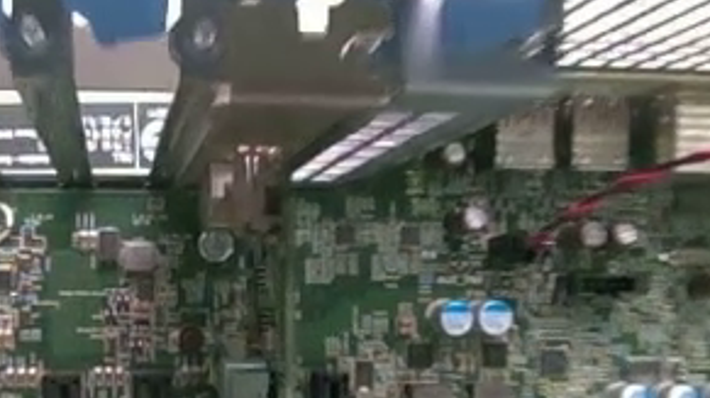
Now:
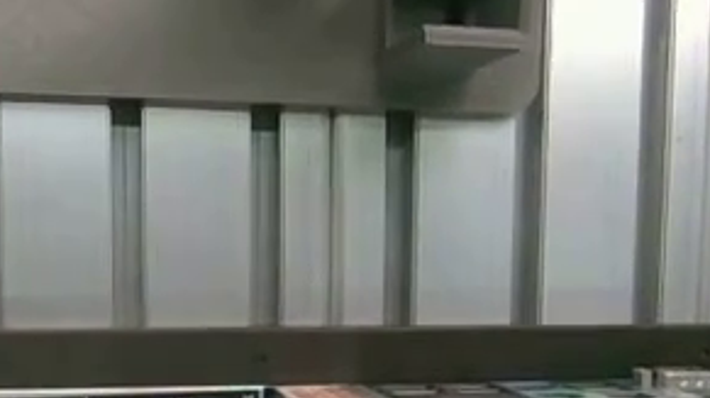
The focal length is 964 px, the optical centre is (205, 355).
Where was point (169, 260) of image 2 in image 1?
out of view
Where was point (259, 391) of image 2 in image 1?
hidden
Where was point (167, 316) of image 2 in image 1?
hidden
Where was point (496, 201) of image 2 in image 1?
out of view
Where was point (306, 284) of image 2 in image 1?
hidden
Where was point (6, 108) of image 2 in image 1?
out of view
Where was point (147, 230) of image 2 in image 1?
out of view
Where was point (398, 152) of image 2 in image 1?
out of view
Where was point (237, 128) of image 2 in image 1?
out of view
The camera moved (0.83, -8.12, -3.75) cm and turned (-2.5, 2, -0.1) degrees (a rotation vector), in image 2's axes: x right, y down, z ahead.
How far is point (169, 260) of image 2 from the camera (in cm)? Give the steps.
Same point in image 1: out of view, so can't triangulate
Depth ≈ 27.5 cm
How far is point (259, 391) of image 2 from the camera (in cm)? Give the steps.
Same point in image 1: hidden, so can't triangulate
Depth ≈ 26.5 cm
